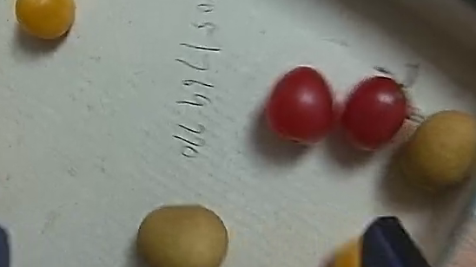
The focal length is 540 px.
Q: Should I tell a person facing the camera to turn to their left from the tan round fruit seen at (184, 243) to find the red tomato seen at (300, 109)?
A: yes
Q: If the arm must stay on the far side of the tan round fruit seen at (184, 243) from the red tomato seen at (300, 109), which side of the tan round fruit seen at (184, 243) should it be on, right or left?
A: left
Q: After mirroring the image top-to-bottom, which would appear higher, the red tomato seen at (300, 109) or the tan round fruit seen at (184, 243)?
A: the tan round fruit
